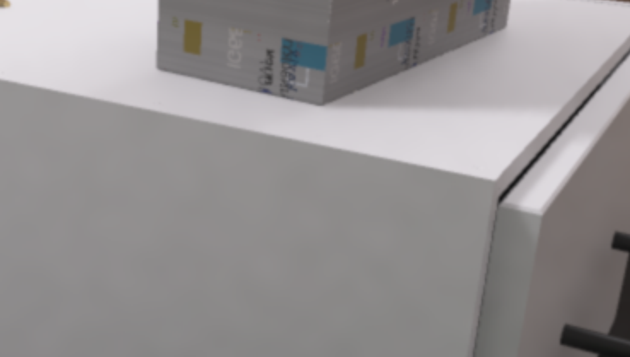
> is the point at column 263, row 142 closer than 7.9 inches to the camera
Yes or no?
No.
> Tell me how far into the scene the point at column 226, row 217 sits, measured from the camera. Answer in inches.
13.0
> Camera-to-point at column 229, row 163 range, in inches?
12.8
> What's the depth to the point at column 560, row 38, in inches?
18.6
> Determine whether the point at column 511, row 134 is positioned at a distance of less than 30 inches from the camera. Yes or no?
Yes.
